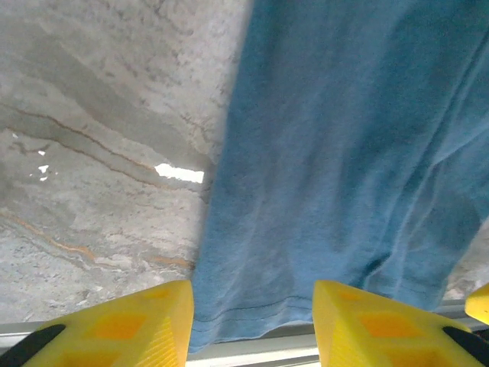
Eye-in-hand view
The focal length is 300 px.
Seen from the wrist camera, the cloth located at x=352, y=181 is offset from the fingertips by 4 cm to the right.
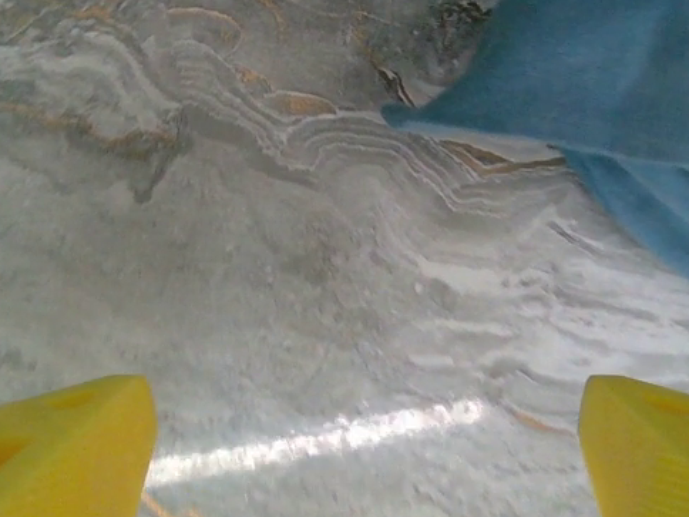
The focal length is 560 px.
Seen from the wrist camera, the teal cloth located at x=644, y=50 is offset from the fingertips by 5 cm to the right.
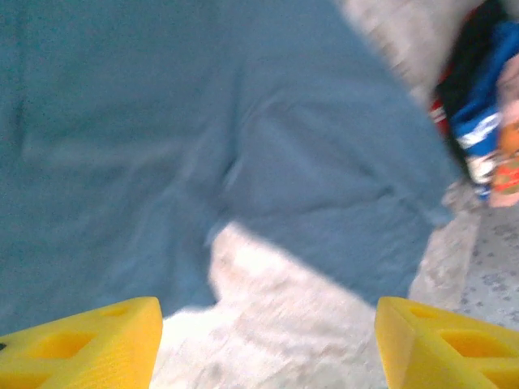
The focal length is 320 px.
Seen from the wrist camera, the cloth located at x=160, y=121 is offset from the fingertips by 9 cm to the left.
